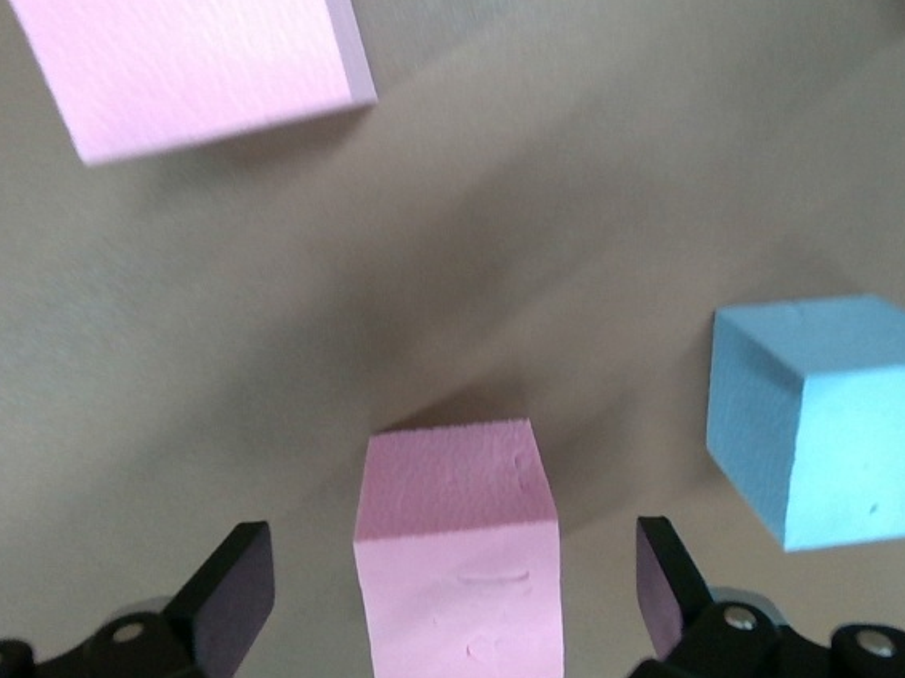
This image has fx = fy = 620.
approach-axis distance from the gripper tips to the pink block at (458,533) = 0.010 meters
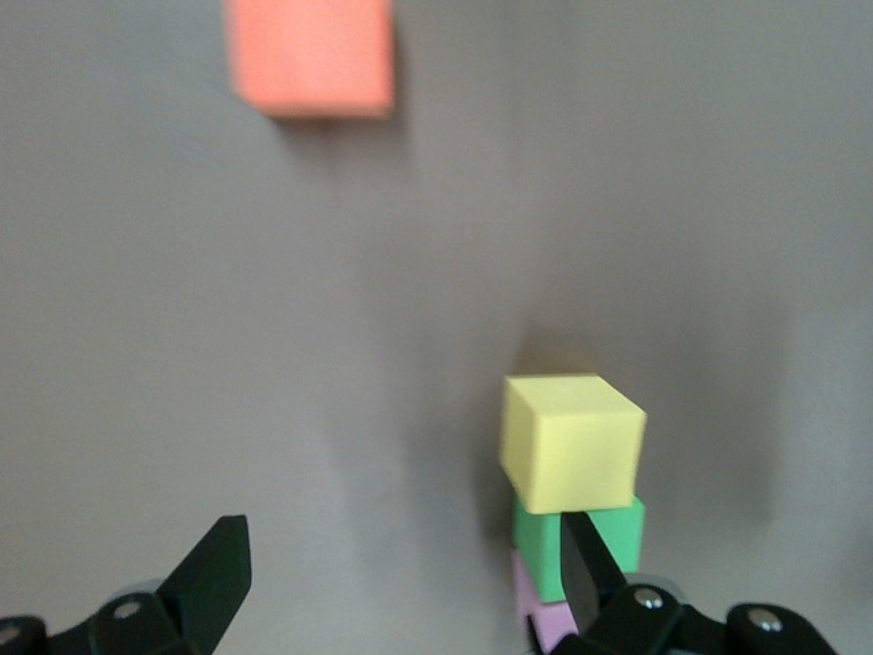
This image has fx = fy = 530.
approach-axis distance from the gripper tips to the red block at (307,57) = 0.080 meters
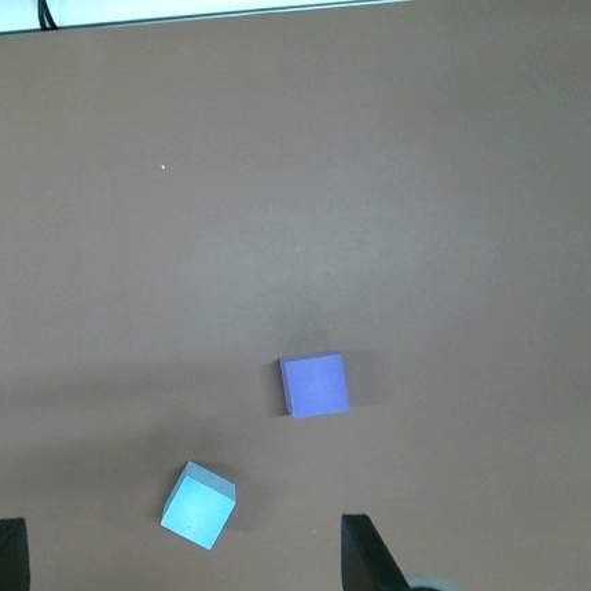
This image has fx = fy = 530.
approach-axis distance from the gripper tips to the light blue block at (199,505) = 0.377 meters
